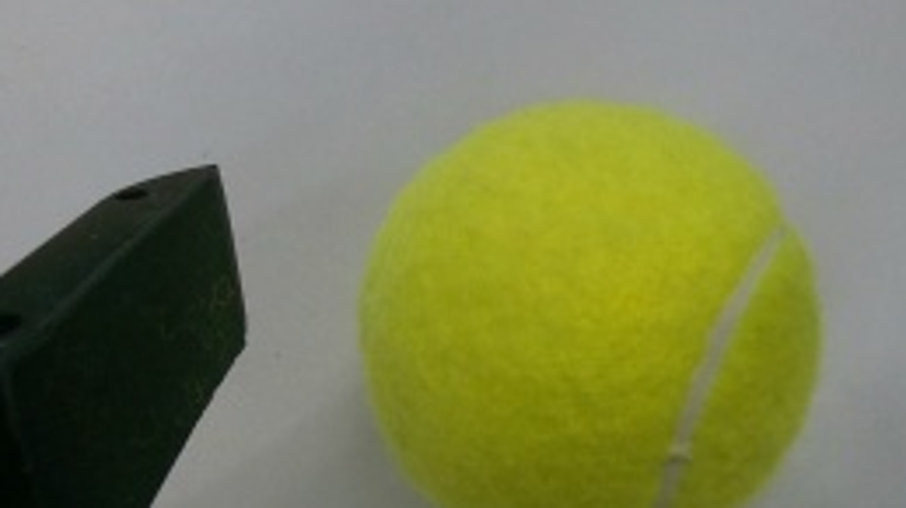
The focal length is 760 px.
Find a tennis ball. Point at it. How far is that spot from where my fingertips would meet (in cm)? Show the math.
Where the fingertips would meet: at (571, 233), depth ≈ 10.8 cm
Tennis ball: at (585, 306), depth ≈ 8.3 cm
Ahead = object depth − fingertip depth = 8.3 − 10.8 = -2.5 cm
Right of the fingertips ≈ 0.1 cm
Down from the fingertips ≈ 0.9 cm
Distance = √(ahead² + right² + down²) = √((-2.5)² + 0.1² + 0.9²) = 2.7 cm
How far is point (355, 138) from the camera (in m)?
0.158
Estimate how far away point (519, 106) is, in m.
0.163
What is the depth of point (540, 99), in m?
0.164
